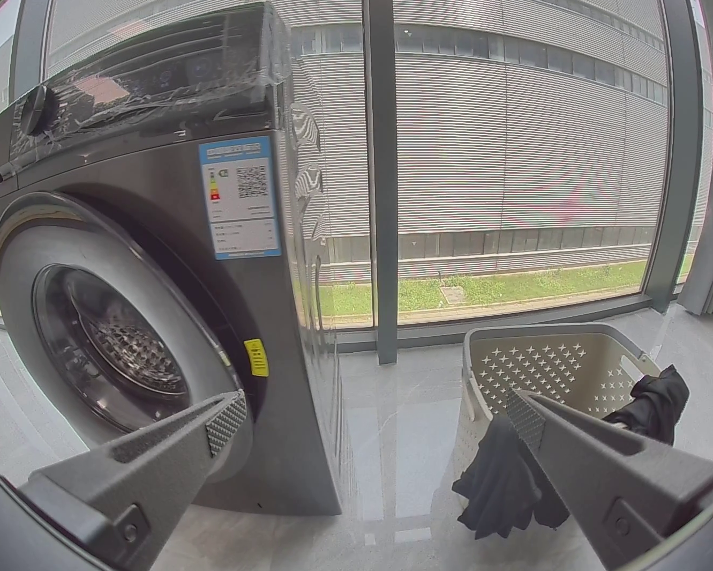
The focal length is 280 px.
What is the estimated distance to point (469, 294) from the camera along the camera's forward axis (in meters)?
1.057

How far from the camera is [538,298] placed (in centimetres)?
108.3

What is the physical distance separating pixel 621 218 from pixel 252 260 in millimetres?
1487

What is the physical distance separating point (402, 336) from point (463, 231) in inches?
17.73

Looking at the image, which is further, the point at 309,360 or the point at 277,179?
the point at 309,360

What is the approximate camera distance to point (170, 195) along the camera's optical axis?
22.6 cm

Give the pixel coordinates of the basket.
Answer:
(552, 358)

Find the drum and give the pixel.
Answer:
[113, 348]

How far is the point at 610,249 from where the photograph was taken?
3.253 feet

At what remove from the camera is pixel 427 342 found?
3.452 feet

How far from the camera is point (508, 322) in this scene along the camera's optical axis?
3.486ft

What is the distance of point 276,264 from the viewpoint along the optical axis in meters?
0.261

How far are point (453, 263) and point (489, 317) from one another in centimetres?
31.6

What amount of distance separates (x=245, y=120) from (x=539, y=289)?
124.6 cm

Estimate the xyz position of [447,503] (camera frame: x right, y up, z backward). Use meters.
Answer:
(0.195, -0.497, -0.526)

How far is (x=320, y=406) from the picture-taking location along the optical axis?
37.7 cm

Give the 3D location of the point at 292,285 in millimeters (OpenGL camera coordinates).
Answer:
(-64, -1, -276)

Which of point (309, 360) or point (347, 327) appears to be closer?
point (309, 360)

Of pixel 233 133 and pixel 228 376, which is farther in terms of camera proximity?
pixel 228 376
